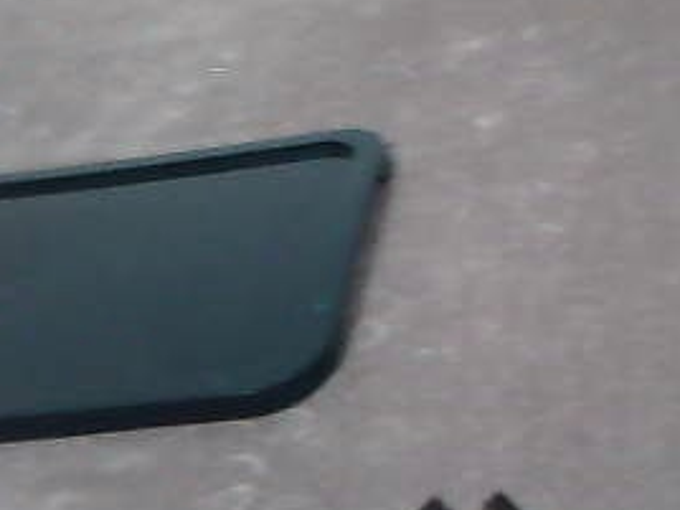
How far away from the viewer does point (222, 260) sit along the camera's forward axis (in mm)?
408

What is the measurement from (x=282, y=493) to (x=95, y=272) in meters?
0.147

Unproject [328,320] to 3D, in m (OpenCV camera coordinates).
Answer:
(-0.003, 0.020, 0.356)

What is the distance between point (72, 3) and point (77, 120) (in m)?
0.181

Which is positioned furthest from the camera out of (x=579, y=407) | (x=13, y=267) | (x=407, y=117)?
(x=407, y=117)

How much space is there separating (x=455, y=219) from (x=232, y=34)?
248 mm

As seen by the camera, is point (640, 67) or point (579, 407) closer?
point (579, 407)

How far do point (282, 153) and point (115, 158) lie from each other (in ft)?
0.284

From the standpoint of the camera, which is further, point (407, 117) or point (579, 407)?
point (407, 117)

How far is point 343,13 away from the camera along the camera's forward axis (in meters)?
0.592

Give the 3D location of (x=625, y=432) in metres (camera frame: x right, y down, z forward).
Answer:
(0.074, 0.046, 0.291)

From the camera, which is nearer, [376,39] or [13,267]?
[13,267]

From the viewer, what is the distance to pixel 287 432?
0.326 m

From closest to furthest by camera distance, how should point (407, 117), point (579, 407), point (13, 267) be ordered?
point (579, 407) < point (13, 267) < point (407, 117)

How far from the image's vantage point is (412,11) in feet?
1.884

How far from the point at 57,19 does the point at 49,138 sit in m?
0.172

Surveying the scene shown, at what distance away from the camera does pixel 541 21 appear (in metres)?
0.525

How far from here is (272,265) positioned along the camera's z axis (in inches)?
15.59

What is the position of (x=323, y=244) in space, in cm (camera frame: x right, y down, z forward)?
(-0.6, -0.4, 39.9)

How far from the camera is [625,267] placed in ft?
1.149

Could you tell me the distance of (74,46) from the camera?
0.644 meters

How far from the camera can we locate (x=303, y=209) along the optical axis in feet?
1.389

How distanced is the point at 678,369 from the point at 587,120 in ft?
0.508
